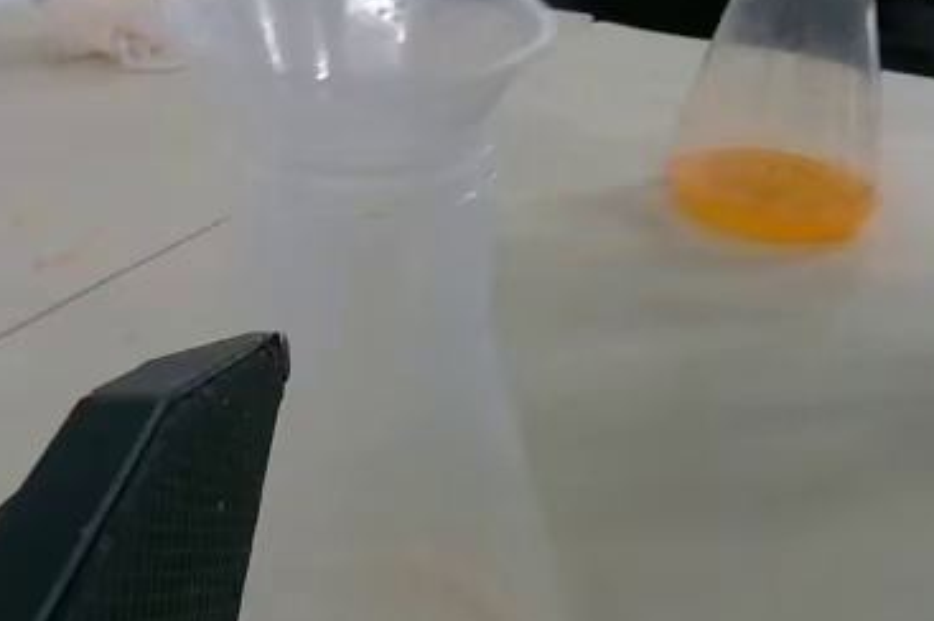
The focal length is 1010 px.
Looking at the orange liquid seen at 741,192, how wide is it? Measure in cm.
Answer: 3.9 centimetres
Find the depth of the orange liquid seen at 741,192. Measure in cm.
Answer: 43.3 centimetres
How long is the orange liquid seen at 741,192, measured along its longest visible side? Measure in cm.
Answer: 8.9 centimetres
